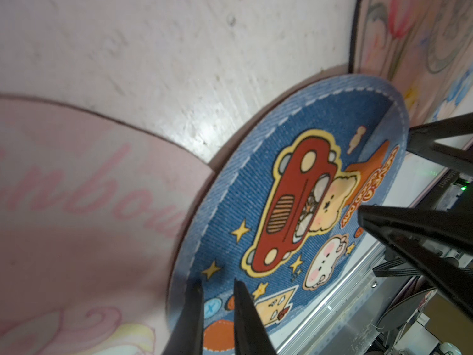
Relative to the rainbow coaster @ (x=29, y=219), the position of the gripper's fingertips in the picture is lower.
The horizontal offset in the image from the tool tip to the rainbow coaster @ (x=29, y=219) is 4.8 centimetres to the left.
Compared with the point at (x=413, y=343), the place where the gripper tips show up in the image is higher.
